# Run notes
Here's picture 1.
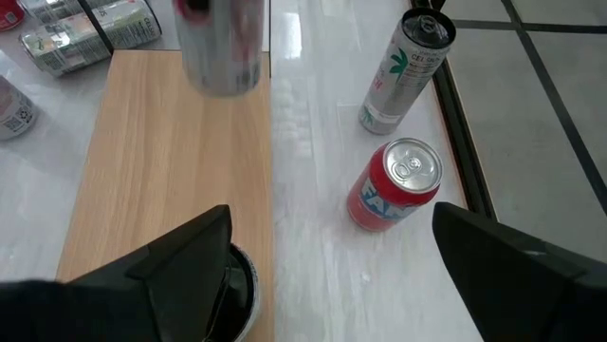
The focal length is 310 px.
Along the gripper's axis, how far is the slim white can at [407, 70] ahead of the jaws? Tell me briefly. 23.7 cm.
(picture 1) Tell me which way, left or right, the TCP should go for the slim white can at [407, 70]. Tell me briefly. Should be right.
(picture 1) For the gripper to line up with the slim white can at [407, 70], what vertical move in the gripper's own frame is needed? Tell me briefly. 4.0 cm up relative to the gripper axis.
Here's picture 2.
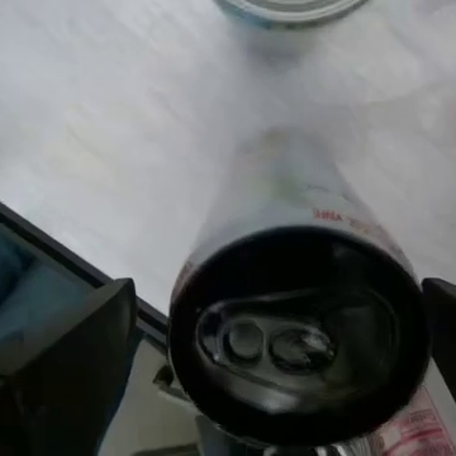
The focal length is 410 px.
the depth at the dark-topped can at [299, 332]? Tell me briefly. 8.5 cm from the camera.
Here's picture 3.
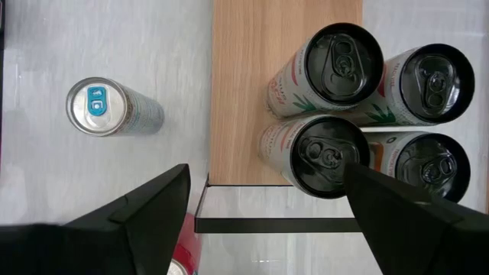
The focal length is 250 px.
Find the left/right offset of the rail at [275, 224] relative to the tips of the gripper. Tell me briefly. From here, 1.2 cm to the right.
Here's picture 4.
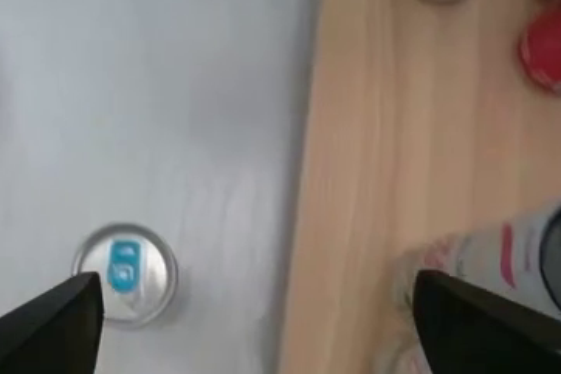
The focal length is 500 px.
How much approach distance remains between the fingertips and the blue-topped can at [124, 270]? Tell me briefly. Looks like 12.5 cm.
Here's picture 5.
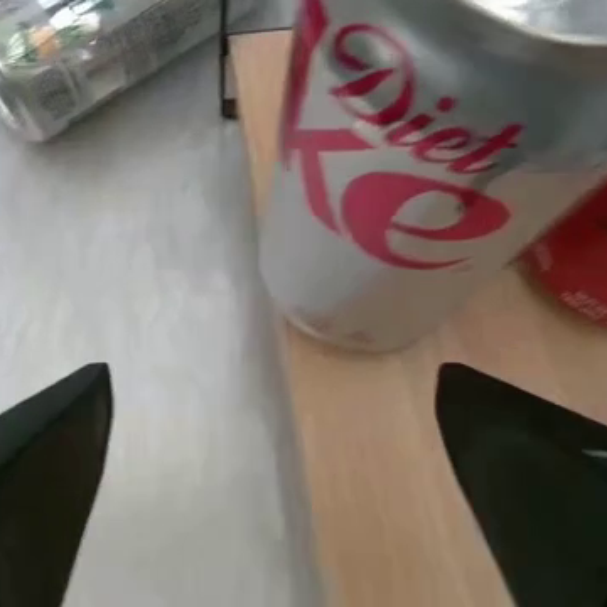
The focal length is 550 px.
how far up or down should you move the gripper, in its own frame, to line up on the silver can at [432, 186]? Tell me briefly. Moving 4.2 cm up aligns it.
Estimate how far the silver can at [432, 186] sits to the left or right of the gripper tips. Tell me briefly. Estimate: 2.4 cm to the right.
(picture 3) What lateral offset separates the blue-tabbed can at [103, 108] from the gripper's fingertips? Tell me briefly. Something like 13.2 cm to the left.
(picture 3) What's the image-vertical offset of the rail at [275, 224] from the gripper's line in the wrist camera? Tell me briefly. Around 6.5 cm down, I think.
